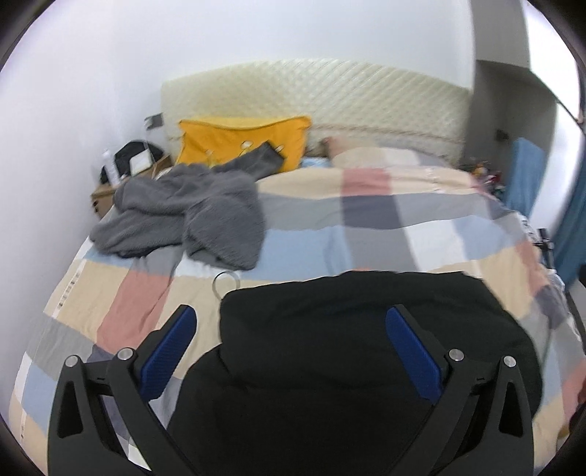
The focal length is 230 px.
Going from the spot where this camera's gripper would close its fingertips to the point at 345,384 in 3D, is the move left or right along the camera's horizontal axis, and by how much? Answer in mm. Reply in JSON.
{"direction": "right", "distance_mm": 49}

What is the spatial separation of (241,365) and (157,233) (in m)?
0.494

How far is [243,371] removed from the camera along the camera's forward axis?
0.197 metres

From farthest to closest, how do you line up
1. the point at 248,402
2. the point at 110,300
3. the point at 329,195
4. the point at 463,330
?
the point at 329,195 > the point at 110,300 > the point at 463,330 > the point at 248,402

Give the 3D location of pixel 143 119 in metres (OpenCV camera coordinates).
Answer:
(-0.947, -0.783, 1.067)

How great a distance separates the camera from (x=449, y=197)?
2.193 ft

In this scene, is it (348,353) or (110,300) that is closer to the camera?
(348,353)

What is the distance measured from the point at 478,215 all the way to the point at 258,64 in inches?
45.48

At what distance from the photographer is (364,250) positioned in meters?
0.522

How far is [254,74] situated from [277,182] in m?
0.645

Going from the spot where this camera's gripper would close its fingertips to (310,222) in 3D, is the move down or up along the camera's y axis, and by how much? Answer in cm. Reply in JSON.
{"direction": "up", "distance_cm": 8.7}

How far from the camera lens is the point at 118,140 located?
1122 millimetres

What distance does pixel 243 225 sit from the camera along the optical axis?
0.535 meters

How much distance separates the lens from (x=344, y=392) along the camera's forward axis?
6.36 inches

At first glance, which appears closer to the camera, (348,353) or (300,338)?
(348,353)

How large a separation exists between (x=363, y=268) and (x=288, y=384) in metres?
0.344

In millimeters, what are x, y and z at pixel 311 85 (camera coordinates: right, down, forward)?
(102, -749, 900)

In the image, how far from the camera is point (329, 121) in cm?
99.5

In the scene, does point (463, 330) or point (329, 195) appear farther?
point (329, 195)

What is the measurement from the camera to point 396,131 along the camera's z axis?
3.248 ft

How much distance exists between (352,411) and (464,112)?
1.489 metres

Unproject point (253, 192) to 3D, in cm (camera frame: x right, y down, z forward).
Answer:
(-10.5, -13.6, 62.2)

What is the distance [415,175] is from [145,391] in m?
0.941

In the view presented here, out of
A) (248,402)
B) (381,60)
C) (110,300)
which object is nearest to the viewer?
(248,402)

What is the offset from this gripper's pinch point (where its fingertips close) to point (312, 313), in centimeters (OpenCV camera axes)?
(2.6, 5.0, 12.4)

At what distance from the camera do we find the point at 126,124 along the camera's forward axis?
3.523 ft

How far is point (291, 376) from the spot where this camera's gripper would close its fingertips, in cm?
10.7
